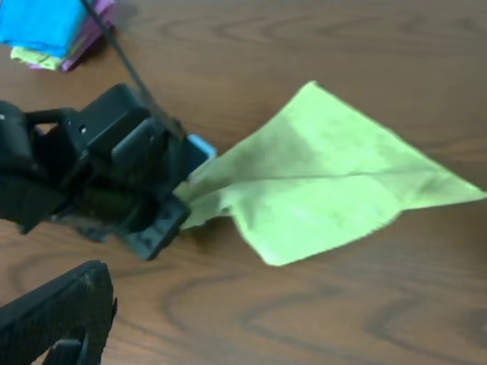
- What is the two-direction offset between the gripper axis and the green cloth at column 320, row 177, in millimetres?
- 22 mm to the right, then 185 mm down
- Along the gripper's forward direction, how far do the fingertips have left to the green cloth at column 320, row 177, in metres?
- 0.382 m
